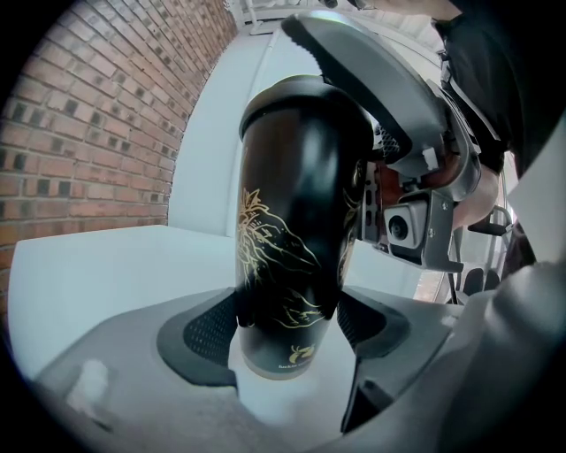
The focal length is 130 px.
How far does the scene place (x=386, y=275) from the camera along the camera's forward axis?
52.8 cm

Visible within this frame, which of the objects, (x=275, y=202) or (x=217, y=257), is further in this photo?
(x=217, y=257)

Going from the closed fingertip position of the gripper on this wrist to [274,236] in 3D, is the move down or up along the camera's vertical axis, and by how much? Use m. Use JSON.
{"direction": "up", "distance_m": 0.046}

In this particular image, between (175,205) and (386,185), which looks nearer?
(386,185)

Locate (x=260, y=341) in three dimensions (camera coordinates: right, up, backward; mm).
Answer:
(-21, -98, -88)

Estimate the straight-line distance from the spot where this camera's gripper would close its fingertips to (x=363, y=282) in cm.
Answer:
59.1

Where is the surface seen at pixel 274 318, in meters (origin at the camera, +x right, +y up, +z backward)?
(-0.008, -0.066, -0.080)

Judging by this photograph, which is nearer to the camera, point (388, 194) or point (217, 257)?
point (388, 194)

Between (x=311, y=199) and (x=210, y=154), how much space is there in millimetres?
705

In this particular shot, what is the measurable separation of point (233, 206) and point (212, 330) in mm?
532

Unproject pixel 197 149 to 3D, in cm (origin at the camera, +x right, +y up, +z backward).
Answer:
(-45.6, 38.3, -56.4)

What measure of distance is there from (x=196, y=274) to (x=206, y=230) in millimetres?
221

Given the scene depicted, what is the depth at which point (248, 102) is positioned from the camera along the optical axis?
0.533 meters

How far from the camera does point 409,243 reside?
0.065 metres

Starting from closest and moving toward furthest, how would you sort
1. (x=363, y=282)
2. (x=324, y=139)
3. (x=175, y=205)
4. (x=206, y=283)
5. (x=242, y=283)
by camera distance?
(x=324, y=139) < (x=242, y=283) < (x=206, y=283) < (x=363, y=282) < (x=175, y=205)

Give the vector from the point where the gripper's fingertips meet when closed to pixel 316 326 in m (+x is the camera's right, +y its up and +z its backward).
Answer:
(0.014, -0.024, 0.027)

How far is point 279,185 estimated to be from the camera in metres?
0.068

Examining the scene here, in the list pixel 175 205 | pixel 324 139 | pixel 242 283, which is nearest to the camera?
pixel 324 139

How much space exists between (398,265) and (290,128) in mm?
762

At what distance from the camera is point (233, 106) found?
0.542 meters

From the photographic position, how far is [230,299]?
0.300 feet

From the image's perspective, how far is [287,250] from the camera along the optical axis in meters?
0.071

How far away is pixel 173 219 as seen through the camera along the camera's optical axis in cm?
59.0

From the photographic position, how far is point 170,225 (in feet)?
1.946

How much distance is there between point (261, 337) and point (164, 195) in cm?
80.3

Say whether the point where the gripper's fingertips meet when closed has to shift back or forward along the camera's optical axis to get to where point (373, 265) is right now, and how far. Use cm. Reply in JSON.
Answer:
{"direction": "forward", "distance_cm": 42.2}

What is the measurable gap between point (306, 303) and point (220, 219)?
1.912 ft
